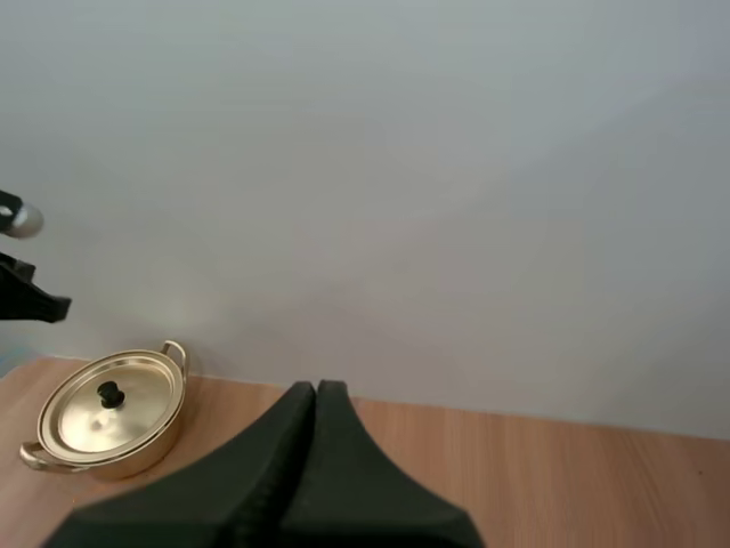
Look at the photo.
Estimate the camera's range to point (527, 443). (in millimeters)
584
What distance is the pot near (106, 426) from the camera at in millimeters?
536
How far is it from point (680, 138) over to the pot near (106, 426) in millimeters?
671
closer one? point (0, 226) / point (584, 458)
point (0, 226)
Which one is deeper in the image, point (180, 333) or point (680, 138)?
point (180, 333)
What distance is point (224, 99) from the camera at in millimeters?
400
